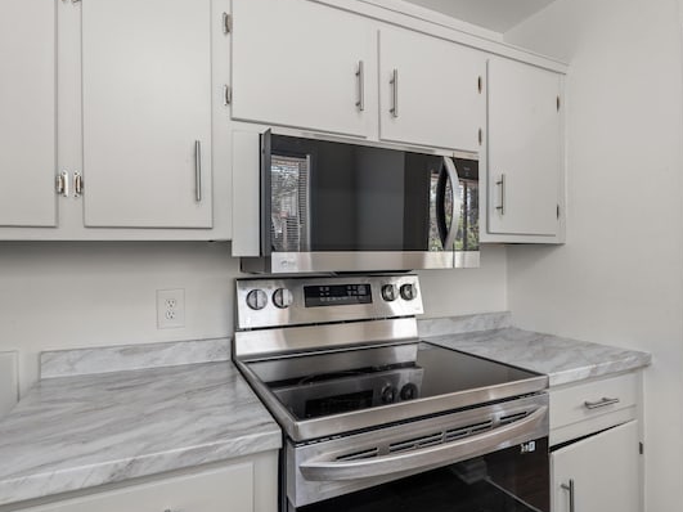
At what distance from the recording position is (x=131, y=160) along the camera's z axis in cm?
110

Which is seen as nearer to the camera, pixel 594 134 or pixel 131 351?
pixel 131 351

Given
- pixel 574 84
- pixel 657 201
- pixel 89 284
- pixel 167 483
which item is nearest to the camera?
pixel 167 483

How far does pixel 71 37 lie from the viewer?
104cm

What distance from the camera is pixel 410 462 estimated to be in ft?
3.23

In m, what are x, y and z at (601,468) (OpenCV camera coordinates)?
(0.91, 0.75, 1.46)

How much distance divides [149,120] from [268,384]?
2.68 ft

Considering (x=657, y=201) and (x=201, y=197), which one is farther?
(x=657, y=201)

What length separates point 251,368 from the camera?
132 cm

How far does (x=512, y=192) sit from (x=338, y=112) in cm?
85

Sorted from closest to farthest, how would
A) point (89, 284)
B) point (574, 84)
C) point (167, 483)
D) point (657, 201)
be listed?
point (167, 483)
point (89, 284)
point (657, 201)
point (574, 84)

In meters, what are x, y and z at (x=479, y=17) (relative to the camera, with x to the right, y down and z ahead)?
(0.68, -1.19, 2.06)

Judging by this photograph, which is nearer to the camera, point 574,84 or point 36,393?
point 36,393

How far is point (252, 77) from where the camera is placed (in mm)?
1238

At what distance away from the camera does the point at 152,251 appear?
54.8 inches

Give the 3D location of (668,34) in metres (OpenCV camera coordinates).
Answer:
(1.20, -0.82, 1.54)

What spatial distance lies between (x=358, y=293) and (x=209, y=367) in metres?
0.61

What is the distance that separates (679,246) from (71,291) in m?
2.10

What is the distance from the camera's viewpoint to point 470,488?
111 cm

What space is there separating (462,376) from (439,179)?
64 centimetres

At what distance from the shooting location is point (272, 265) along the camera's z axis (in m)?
1.14

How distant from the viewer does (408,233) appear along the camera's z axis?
1362mm

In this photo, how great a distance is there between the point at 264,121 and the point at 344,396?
33.4 inches
